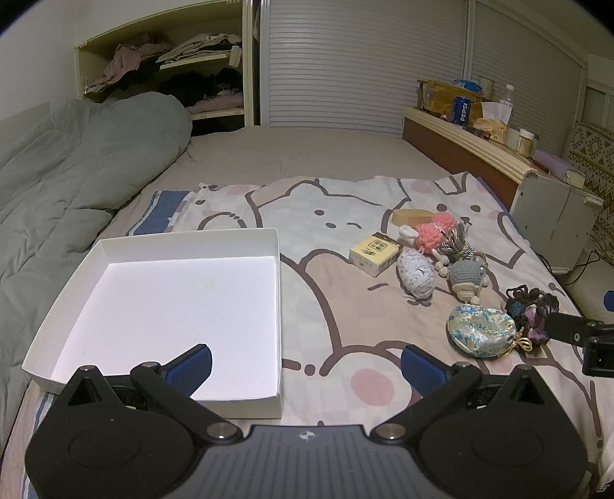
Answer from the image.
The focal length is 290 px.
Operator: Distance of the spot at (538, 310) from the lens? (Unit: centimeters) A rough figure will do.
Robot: 28 centimeters
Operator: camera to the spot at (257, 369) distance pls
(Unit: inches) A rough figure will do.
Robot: 12 inches
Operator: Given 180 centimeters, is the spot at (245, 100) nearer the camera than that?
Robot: Yes
